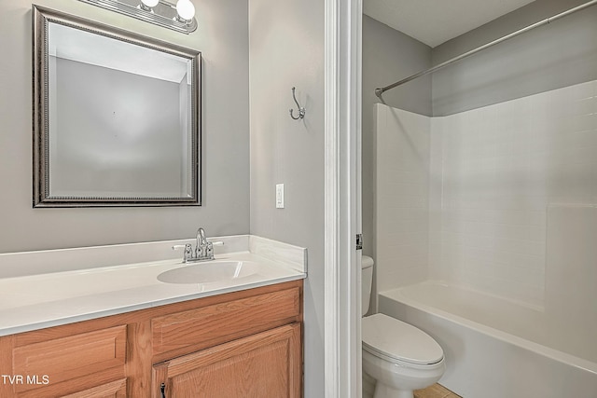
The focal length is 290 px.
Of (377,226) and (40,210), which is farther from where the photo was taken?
(377,226)

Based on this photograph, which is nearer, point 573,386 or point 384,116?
point 573,386

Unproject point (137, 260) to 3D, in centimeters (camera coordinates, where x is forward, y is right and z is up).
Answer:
(136, -75, -29)

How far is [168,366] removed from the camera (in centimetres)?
92

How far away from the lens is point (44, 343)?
30.1 inches

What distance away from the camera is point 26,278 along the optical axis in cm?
113

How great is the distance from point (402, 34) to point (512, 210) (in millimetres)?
1548

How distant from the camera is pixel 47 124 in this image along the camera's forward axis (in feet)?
3.92

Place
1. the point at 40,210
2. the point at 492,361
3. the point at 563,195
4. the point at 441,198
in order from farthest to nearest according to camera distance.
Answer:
the point at 441,198, the point at 563,195, the point at 492,361, the point at 40,210

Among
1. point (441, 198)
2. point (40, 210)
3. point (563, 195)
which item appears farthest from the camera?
point (441, 198)

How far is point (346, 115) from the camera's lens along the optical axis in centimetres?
108

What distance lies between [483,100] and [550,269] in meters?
1.27

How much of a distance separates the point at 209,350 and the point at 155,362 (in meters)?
0.17

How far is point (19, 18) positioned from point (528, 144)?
2830 millimetres

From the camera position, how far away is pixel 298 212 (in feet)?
4.17

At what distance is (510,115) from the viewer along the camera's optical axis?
2078 mm

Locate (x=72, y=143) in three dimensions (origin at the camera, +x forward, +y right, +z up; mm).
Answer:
(1244, -963, 238)

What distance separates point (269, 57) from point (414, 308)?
5.66ft

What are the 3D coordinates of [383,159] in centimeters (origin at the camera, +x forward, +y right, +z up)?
(212, 62, 28)

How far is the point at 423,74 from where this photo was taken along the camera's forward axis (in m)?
2.02

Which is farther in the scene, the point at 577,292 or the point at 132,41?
the point at 577,292

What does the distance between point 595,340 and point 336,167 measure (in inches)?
73.3

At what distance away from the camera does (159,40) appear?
1435mm
